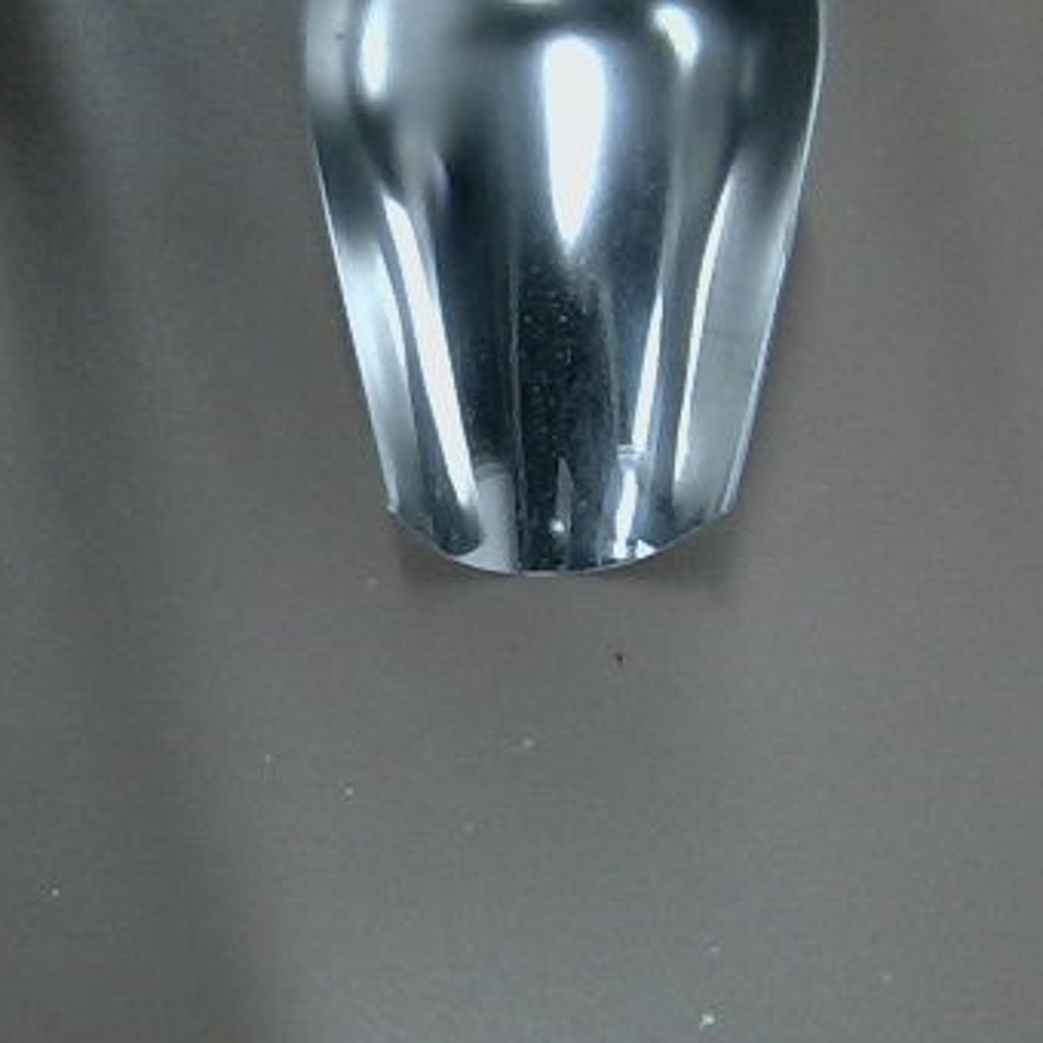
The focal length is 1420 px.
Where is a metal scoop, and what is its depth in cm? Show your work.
Pixel: (562, 87)
Edges: (332, 234), (789, 234)
Size in pixels = 789 − 332 = 457 px
Physical size ≈ 9.1 cm
Depth = focal length × physical size / size in pixels = 1420 × 9.1 / 457 = 28.3 cm
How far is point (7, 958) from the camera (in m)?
0.306
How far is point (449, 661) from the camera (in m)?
0.304
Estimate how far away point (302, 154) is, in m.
0.303
